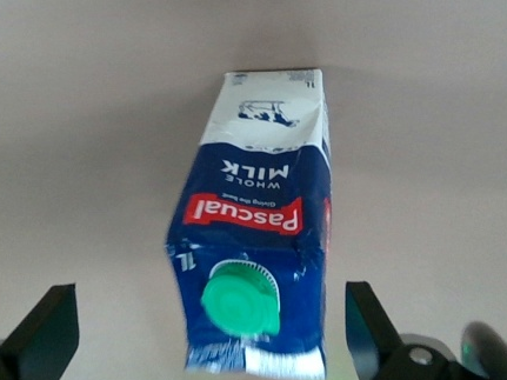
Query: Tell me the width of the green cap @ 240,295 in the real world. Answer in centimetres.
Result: 3.2 centimetres wide.
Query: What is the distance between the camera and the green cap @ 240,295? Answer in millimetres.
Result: 184 millimetres from the camera.
